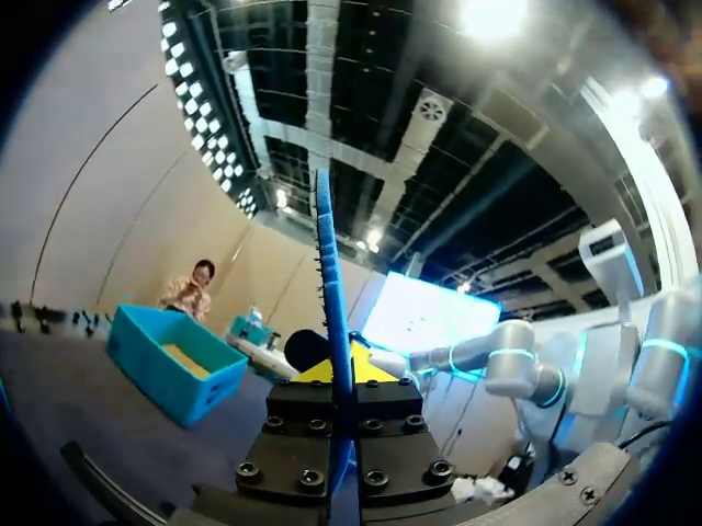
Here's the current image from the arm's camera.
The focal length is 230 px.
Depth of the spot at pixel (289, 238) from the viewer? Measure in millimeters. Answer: From the viewpoint of this photo, the spot at pixel (289, 238) is 2765 mm away.
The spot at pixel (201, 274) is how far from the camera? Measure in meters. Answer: From the lens, the spot at pixel (201, 274) is about 1.719 m away.
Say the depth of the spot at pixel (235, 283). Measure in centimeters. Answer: The z-distance from the camera to the spot at pixel (235, 283) is 257.8 cm.
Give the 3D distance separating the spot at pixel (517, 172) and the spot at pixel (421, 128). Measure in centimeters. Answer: The distance separating the spot at pixel (517, 172) and the spot at pixel (421, 128) is roughly 170.4 cm.
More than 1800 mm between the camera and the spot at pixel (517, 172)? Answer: Yes
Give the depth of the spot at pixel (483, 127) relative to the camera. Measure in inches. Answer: From the lens, the spot at pixel (483, 127) is about 100.4 in away.
